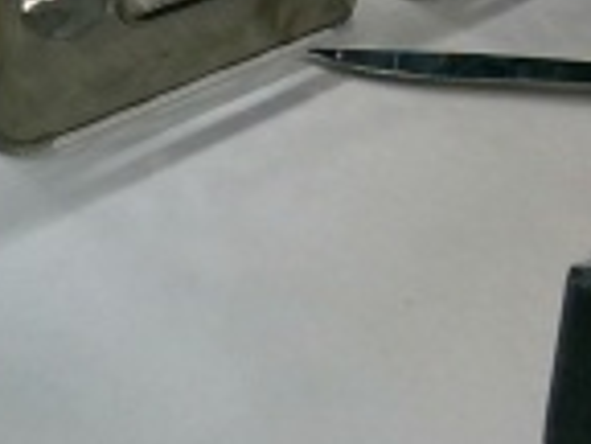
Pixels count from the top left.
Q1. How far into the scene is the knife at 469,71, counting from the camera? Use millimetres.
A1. 310

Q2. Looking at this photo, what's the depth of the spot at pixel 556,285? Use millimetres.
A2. 241

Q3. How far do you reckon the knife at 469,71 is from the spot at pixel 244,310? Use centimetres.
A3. 13.9

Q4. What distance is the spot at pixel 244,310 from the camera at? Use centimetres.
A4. 21.1

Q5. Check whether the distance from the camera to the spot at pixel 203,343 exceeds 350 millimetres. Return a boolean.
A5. False

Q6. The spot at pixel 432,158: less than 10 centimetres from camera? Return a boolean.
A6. False

